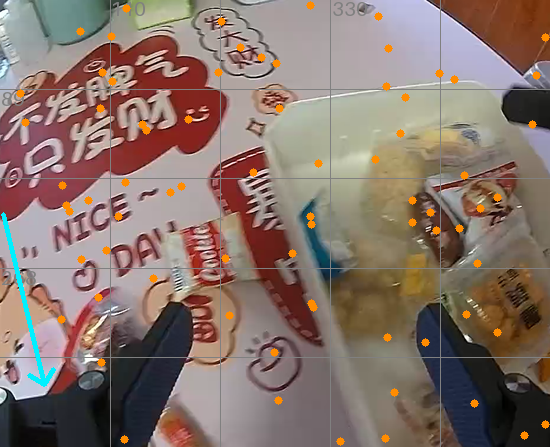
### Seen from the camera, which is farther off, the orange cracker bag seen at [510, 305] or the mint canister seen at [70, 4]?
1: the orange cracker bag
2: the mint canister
2

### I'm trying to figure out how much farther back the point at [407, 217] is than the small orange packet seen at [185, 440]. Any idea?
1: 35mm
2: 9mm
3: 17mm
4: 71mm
4

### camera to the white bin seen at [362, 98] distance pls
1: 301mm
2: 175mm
1

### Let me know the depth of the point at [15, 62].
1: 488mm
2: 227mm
1

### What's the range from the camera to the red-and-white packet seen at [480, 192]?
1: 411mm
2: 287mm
2

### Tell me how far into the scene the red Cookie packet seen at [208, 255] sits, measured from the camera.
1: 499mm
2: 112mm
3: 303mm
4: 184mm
3

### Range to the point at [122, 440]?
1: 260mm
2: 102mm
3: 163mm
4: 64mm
4

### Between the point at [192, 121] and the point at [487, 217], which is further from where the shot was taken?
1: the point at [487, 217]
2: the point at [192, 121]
2

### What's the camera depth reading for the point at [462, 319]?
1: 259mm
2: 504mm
1

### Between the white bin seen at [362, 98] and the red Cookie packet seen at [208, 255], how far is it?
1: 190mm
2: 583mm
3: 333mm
1

